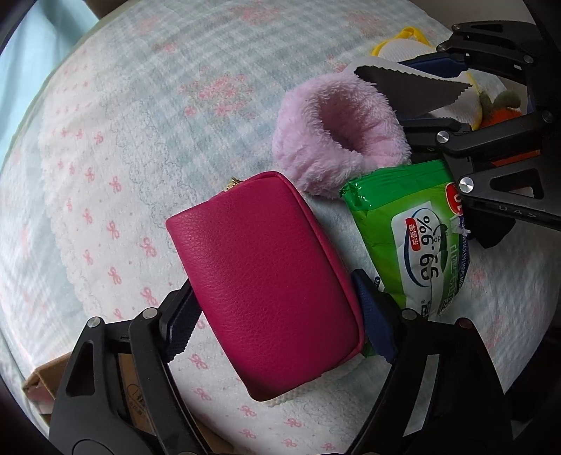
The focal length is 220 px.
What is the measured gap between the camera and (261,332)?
0.248ft

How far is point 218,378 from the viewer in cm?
11.8

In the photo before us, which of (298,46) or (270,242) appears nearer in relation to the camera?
(270,242)

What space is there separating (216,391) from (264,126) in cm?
19.6

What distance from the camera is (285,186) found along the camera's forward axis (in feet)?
0.308

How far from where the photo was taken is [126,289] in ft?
0.419

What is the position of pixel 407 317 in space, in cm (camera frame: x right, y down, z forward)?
(5.0, 4.0, 6.7)

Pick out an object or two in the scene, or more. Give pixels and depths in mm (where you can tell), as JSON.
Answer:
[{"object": "patterned bedspread", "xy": [140, 115], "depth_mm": 139}, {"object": "cardboard box", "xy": [45, 385]}, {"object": "magenta pouch", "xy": [267, 280], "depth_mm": 81}]

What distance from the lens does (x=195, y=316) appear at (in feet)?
0.289

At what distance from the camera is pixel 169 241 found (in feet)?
0.426

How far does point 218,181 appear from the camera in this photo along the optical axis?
132 millimetres

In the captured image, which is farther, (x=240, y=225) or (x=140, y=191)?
(x=140, y=191)

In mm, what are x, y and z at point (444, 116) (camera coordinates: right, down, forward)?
(122, -74, 114)

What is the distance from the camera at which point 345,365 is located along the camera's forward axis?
115 mm

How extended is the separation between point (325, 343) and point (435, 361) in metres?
0.130

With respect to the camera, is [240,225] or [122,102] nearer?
[240,225]

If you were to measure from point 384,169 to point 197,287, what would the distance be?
0.307ft

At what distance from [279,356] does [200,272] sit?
1.86 inches
